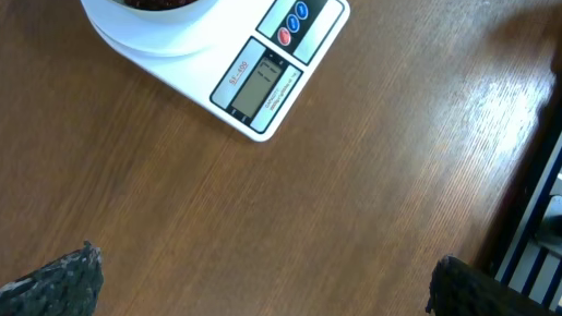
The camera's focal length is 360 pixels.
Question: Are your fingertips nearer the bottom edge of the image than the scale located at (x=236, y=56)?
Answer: yes

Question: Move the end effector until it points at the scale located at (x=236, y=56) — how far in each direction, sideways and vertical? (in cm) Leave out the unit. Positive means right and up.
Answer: -3.1, 0.9

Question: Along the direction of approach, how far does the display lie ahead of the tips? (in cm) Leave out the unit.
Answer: 23.3

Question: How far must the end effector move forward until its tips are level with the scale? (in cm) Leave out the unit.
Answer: 23.7

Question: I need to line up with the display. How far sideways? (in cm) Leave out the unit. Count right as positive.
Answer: -0.5

